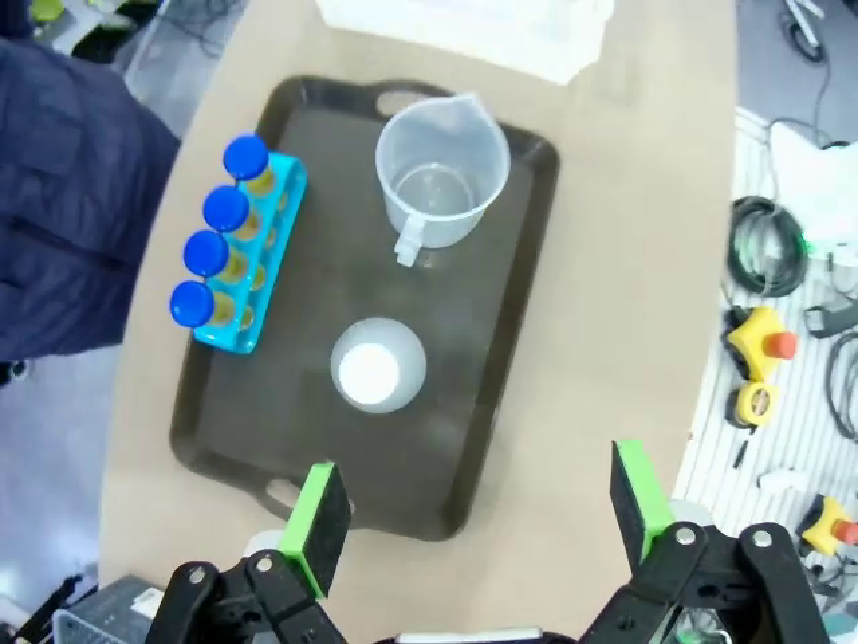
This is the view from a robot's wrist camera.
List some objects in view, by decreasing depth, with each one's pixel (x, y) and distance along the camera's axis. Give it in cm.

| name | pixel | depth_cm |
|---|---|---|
| coiled black cable | [839, 412] | 61.8 |
| coiled black cable | [750, 213] | 58.7 |
| white plastic cup | [441, 163] | 44.4 |
| dark brown tray | [264, 416] | 43.4 |
| blue test tube rack | [276, 211] | 41.4 |
| white plastic container | [553, 40] | 38.3 |
| white plastic cup | [378, 365] | 30.0 |

